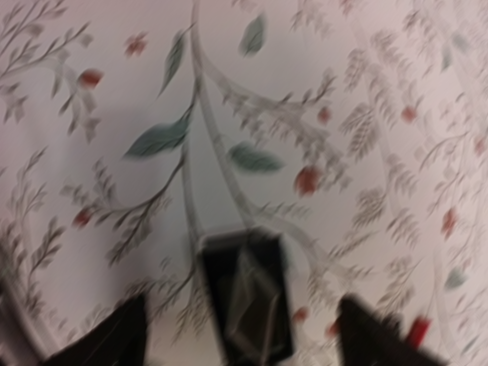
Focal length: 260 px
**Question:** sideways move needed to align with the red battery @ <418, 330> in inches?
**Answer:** right: 4.6

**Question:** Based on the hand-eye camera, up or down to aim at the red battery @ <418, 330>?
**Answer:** down

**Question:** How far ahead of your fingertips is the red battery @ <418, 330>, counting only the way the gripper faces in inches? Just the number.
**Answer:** 0.3

